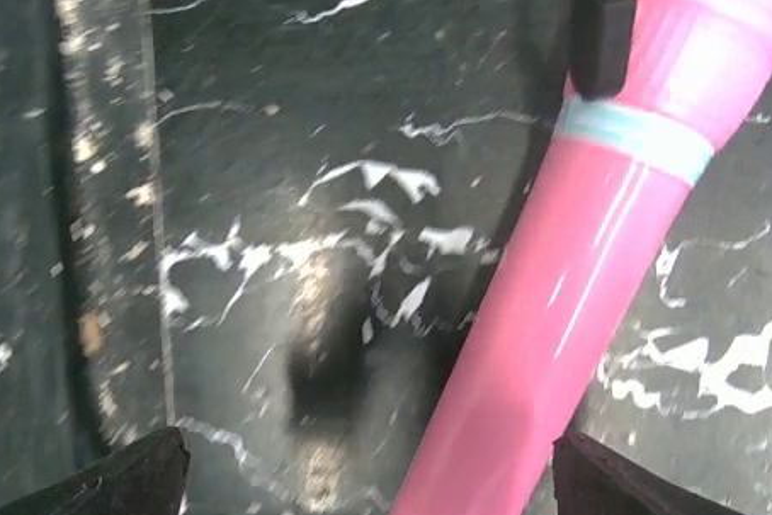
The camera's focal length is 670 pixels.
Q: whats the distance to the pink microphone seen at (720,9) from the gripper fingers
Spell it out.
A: eleven centimetres
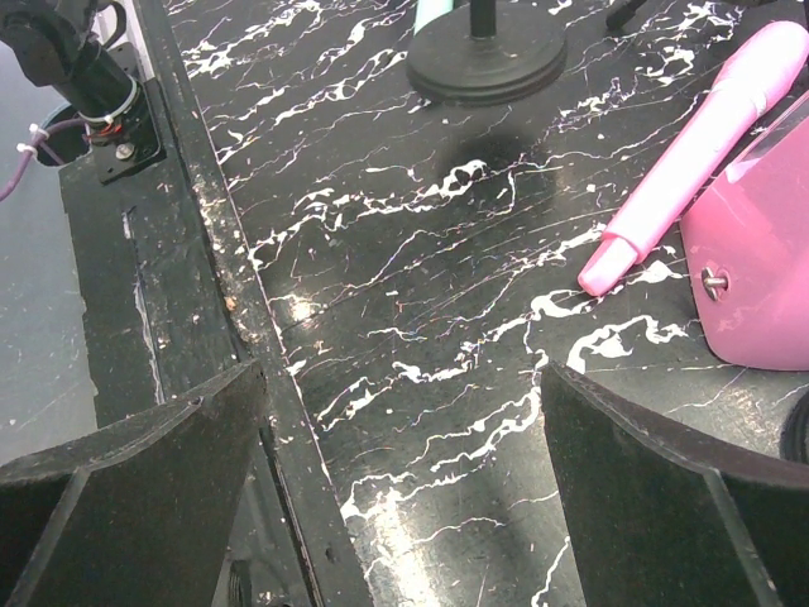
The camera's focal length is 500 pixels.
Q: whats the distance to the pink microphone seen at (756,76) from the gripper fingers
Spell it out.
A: thirty-four centimetres
